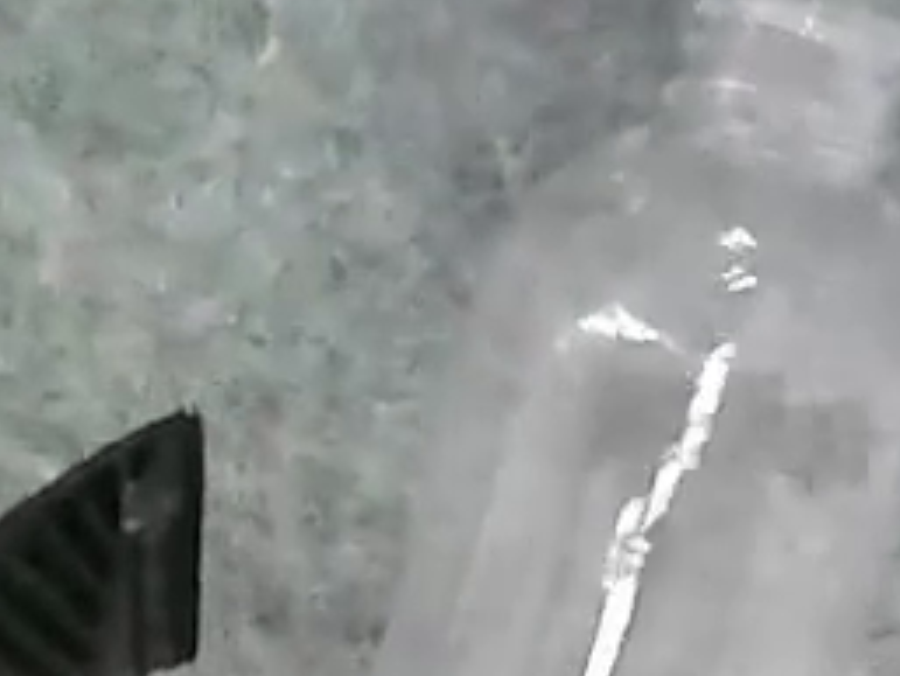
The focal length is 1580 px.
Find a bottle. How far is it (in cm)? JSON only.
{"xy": [681, 464], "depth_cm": 17.3}
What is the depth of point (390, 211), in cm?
16.3
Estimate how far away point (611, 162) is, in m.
0.164
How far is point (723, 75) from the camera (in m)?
0.162
